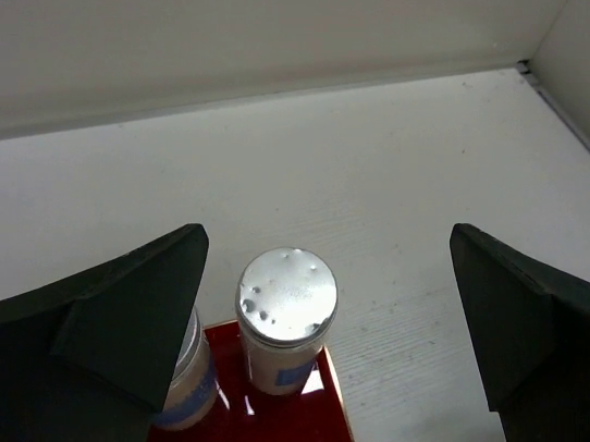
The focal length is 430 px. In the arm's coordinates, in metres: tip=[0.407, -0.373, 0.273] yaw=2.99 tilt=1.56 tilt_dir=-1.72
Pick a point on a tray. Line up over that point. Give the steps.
Tray: at (310, 415)
Spot straight below the gripper: (296, 339)
Offset right in the image ≈ 0.026 m
Offset up in the image ≈ -0.010 m
Image right, in the arm's axes = (cos(yaw), sin(yaw)) = (cos(2.99), sin(2.99)) = (-0.989, 0.151)
Image up, in the arm's axes = (-sin(yaw), cos(yaw)) = (-0.151, -0.989)
Move = offset right · image right + offset up · image up = 0.026 · (-0.989, 0.151) + (-0.010) · (-0.151, -0.989) = (-0.024, 0.014) m
Goal = tip + move = (0.407, -0.373) + (-0.024, 0.014) = (0.383, -0.359) m
Distance to move = √((-0.024)² + 0.014²) = 0.028 m
Already lined up (within 0.02 m)? 0.028 ≥ 0.02, so no
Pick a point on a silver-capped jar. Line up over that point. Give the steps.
Silver-capped jar: at (286, 289)
Spot straight below the gripper: (296, 339)
Offset right in the image ≈ -0.008 m
Offset up in the image ≈ 0.026 m
Image right, in the arm's axes = (cos(yaw), sin(yaw)) = (cos(2.99), sin(2.99)) = (-0.989, 0.151)
Image up, in the arm's axes = (-sin(yaw), cos(yaw)) = (-0.151, -0.989)
Move = offset right · image right + offset up · image up = -0.008 · (-0.989, 0.151) + 0.026 · (-0.151, -0.989) = (0.004, -0.027) m
Goal = tip + move = (0.407, -0.373) + (0.004, -0.027) = (0.411, -0.400) m
Distance to move = √(0.004² + (-0.027)²) = 0.027 m
Already lined up (within 0.02 m)? 0.027 ≥ 0.02, so no
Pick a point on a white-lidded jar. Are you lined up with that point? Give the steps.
White-lidded jar: at (192, 393)
Spot straight below the gripper: (296, 339)
Offset right in the image ≈ -0.057 m
Offset up in the image ≈ -0.018 m
Image right, in the arm's axes = (cos(yaw), sin(yaw)) = (cos(2.99), sin(2.99)) = (-0.989, 0.151)
Image up, in the arm's axes = (-sin(yaw), cos(yaw)) = (-0.151, -0.989)
Move = offset right · image right + offset up · image up = -0.057 · (-0.989, 0.151) + (-0.018) · (-0.151, -0.989) = (0.059, 0.009) m
Goal = tip + move = (0.407, -0.373) + (0.059, 0.009) = (0.466, -0.364) m
Distance to move = √(0.059² + 0.009²) = 0.060 m
Lined up (within 0.02 m)? 0.060 ≥ 0.02, so no
